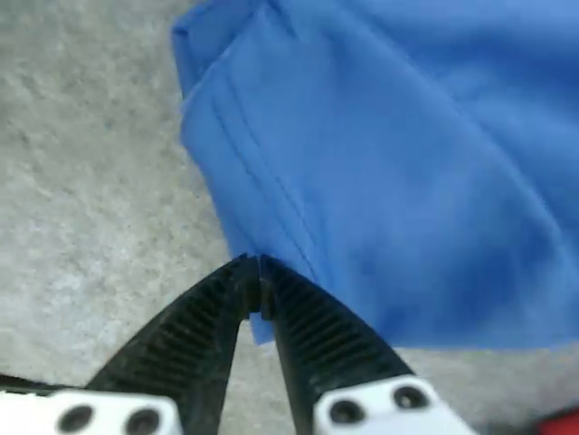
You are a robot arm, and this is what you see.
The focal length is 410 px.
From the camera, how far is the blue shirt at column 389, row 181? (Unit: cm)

Close to 12.2cm.

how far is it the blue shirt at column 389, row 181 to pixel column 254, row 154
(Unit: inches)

Just about 1.6in.

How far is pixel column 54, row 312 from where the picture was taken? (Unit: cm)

Roughly 16.2cm.

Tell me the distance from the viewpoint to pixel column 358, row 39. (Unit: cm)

Estimated at 10.4cm.

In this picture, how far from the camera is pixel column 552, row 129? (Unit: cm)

I'd say 11.3cm.

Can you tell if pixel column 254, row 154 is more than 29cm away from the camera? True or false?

False.

